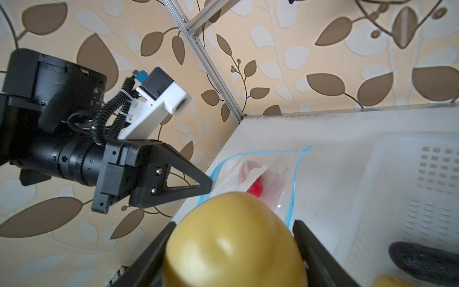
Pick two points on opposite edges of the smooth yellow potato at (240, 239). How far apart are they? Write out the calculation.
Physical span: about 5.7 cm
Opposite edges: (168, 239), (293, 239)
Span in pixels = 293 - 168 = 125 px
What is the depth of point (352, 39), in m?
0.388
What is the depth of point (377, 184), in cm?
24.2
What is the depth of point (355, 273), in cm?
20.8
